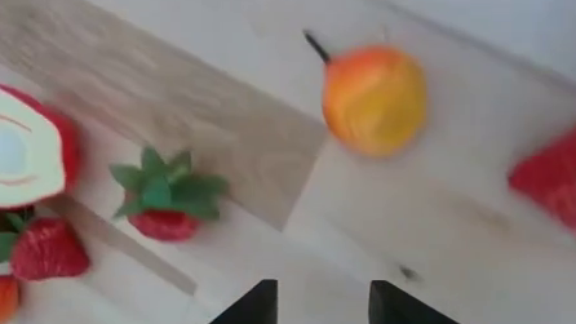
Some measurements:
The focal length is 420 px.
### Which is physically smaller: the orange-yellow fruit @ (x=375, y=87), or the red half apple? Format: JSON
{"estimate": "orange-yellow fruit"}

### Right or left: which way would the red half apple need to move to be horizontally centred in the frame? Format: JSON
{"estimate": "right"}

### In the wrist camera image, does the leafy strawberry @ (x=41, y=249) need to be moved right or left to be at the orange-yellow fruit @ (x=375, y=87)? Format: JSON
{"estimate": "right"}

